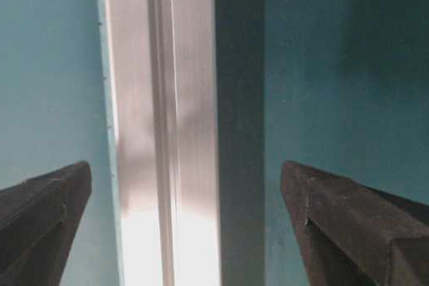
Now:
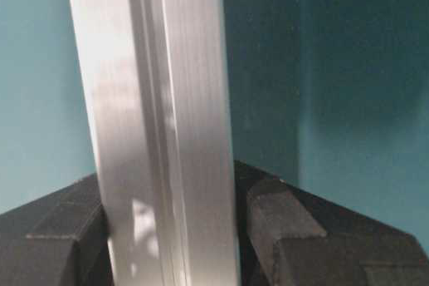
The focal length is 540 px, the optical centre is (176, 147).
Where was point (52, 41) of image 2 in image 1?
[69, 47]
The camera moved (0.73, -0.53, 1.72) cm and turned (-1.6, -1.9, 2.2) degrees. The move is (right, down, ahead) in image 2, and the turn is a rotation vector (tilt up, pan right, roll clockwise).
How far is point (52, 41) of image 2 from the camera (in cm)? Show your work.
Same point in image 1: (69, 47)
Lens distortion: small
Without the rotation = (69, 47) rotated by (1.6, 1.9, -2.2) degrees = (83, 36)
Parallax in x = 83 - 52 = 31 px
Pixels from centre = 83 - 176 = -93 px
Depth = (focal length * move right - pixels from centre * move ahead) / parallax = (540 * 0.73 - (-93) * 1.72) / 31 = (394.2 - (-159.96)) / 31 = 554.16 / 31 = 17.9 cm
